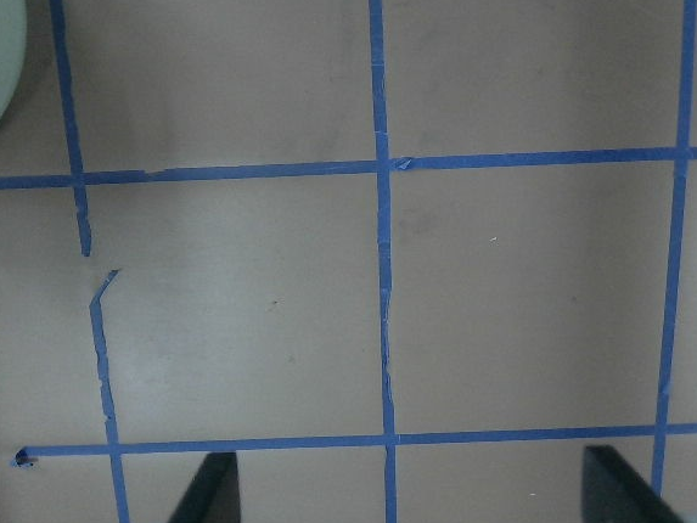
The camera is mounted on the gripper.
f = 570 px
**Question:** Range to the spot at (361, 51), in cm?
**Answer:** ~43cm

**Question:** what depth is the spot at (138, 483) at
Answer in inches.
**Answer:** ~20in

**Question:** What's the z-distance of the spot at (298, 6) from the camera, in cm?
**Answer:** ~42cm

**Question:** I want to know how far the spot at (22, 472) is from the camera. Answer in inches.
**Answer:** ~20in

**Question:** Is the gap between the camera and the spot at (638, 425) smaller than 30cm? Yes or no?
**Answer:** no

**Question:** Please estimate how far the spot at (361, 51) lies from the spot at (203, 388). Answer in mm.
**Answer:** ~307mm

